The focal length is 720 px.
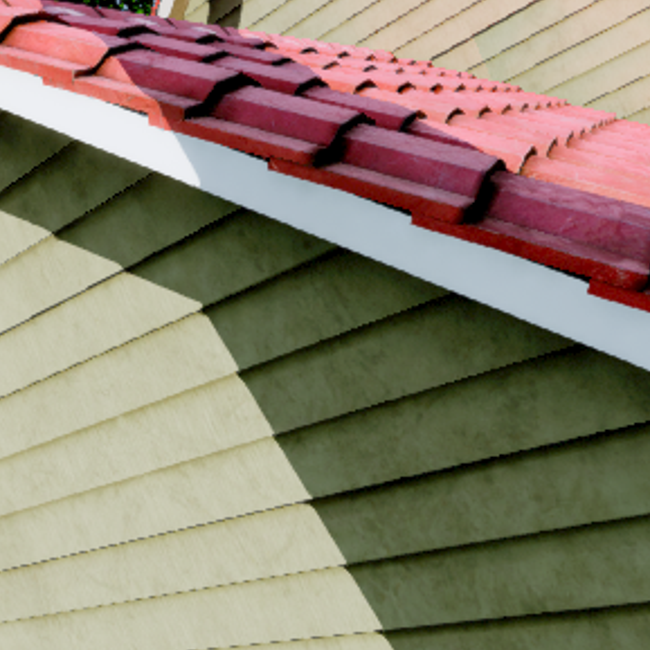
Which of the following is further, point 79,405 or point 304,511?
point 79,405

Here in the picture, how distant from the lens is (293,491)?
8.37ft

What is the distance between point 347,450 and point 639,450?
870 millimetres

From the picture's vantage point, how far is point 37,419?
9.93 ft

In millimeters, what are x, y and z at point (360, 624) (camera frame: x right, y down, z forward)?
(113, 1023, 2587)

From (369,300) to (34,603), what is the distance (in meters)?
2.32

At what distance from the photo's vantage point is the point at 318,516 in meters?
2.55

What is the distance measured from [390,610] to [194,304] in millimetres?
1230

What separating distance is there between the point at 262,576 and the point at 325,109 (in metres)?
1.71

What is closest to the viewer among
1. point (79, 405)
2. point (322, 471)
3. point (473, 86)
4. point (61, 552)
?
point (322, 471)

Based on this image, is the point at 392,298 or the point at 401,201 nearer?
the point at 401,201

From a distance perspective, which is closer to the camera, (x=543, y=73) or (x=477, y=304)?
(x=477, y=304)

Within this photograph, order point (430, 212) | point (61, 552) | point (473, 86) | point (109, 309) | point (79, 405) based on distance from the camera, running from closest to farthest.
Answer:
point (430, 212) < point (109, 309) < point (79, 405) < point (61, 552) < point (473, 86)

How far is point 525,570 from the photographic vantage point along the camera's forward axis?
228cm

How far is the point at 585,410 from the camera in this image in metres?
2.06

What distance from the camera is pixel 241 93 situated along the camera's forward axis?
82.6 inches

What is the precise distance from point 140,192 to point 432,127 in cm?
105

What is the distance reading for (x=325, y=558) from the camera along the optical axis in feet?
8.45

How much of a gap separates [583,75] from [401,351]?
5075mm

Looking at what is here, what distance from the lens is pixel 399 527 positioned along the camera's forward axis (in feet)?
7.93

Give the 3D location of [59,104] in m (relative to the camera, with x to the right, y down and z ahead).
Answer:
(-0.83, -0.69, 2.15)

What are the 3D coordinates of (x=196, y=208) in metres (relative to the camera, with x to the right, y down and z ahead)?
(-0.44, -0.40, 2.40)

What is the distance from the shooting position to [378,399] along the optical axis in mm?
2309
